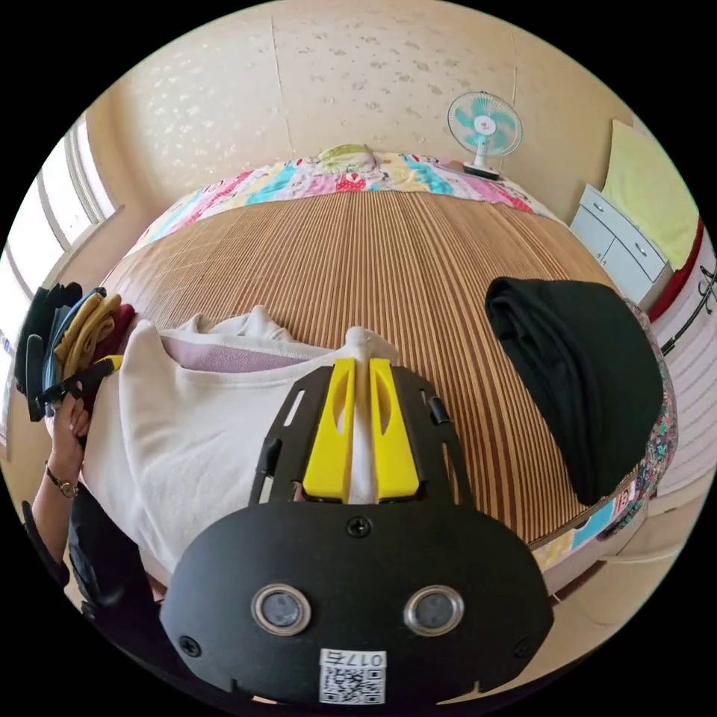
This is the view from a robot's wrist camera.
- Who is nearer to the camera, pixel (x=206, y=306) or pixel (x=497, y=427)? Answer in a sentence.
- Comparing pixel (x=206, y=306) and pixel (x=497, y=427), the smaller distance from the camera belongs to pixel (x=497, y=427).
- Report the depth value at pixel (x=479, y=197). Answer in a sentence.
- Relative to the camera, pixel (x=479, y=197) sits at a depth of 21.5 inches.
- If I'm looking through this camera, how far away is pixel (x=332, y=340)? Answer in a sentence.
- Measured from the camera, pixel (x=332, y=340) is 11.2 inches away.
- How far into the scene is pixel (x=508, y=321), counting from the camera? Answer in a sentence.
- Pixel (x=508, y=321) appears at a camera distance of 9.8 inches.
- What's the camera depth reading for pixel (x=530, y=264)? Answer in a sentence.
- Measured from the camera, pixel (x=530, y=264) is 14.1 inches away.
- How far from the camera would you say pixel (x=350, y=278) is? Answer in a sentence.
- Seen from the camera, pixel (x=350, y=278) lies at a depth of 13.6 inches.
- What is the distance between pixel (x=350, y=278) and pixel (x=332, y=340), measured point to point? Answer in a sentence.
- The segment joining pixel (x=350, y=278) and pixel (x=332, y=340) has a length of 5.3 inches.
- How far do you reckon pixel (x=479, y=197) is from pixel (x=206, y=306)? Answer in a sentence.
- The distance of pixel (x=479, y=197) from pixel (x=206, y=306) is about 36.2 inches.
